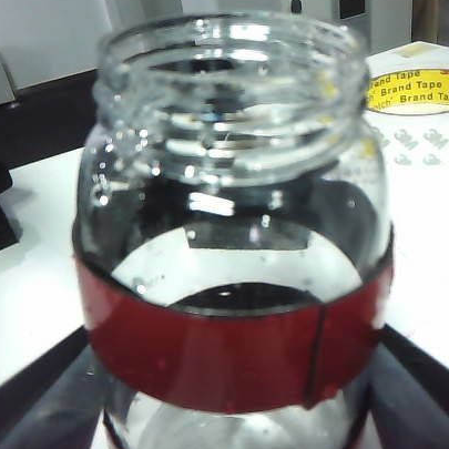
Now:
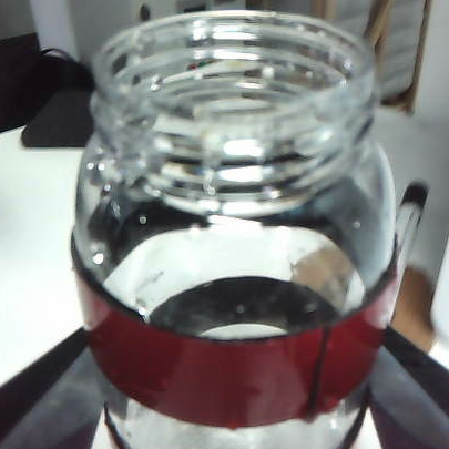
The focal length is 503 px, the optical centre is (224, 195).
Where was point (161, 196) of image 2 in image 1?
moved
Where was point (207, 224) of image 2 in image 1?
moved
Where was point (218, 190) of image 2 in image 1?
moved
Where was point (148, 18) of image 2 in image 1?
[298, 11]
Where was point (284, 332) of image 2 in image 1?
moved
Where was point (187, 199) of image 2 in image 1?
moved
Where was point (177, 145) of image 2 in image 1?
moved
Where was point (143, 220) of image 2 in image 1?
moved
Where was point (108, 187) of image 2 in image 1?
moved
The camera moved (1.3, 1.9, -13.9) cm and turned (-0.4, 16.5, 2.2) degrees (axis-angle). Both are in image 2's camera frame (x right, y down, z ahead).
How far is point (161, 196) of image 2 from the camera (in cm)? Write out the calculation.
Same point in image 1: it moved, so can't triangulate
Estimated depth ≈ 7.8 cm
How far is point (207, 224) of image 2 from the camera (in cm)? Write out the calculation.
Same point in image 1: it moved, so can't triangulate
Estimated depth ≈ 7.5 cm
